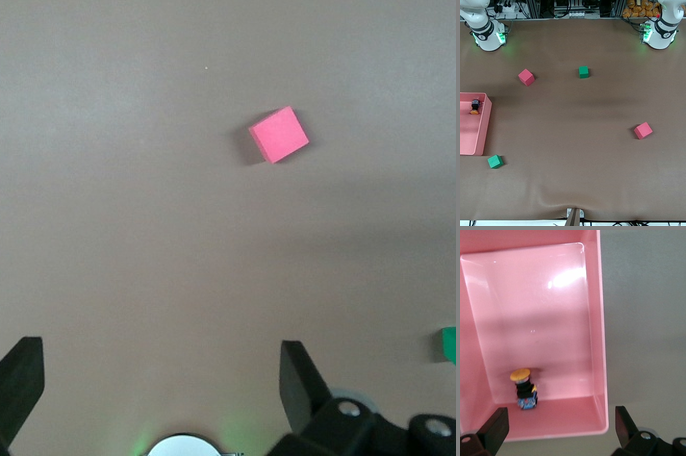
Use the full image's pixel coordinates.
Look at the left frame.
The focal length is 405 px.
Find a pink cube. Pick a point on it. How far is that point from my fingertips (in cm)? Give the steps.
Where the fingertips would meet: pixel (162, 363), depth ≈ 16.4 cm
Pink cube: pixel (278, 133), depth ≈ 56.6 cm
Ahead = object depth - fingertip depth = 56.6 - 16.4 = 40.2 cm
Right of the fingertips ≈ 13.8 cm
Down from the fingertips ≈ -17.0 cm
Distance = √(ahead² + right² + down²) = √(40.2² + 13.8² + (-17.0)²) = 45.8 cm
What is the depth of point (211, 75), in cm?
61.2
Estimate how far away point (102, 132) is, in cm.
63.5
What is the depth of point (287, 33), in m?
0.596
